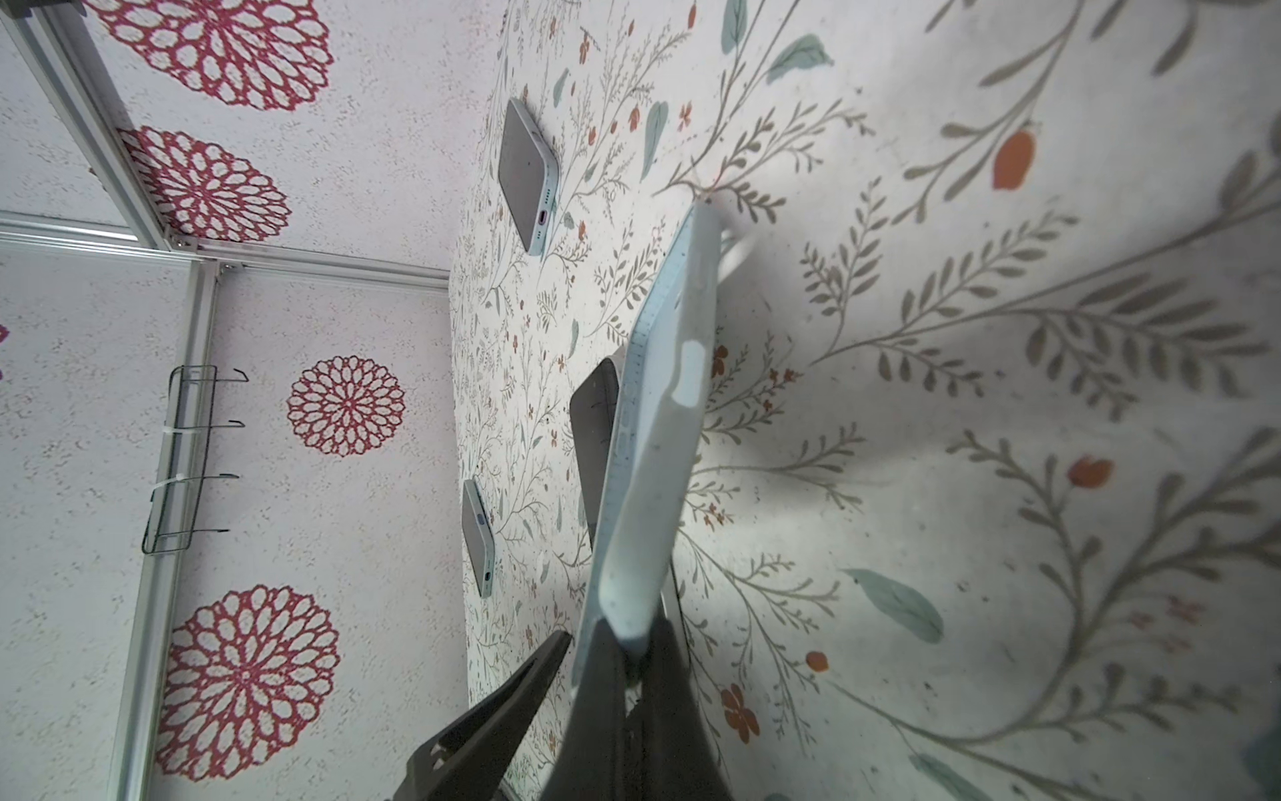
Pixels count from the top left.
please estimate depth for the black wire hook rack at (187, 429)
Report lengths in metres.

About 0.637 metres

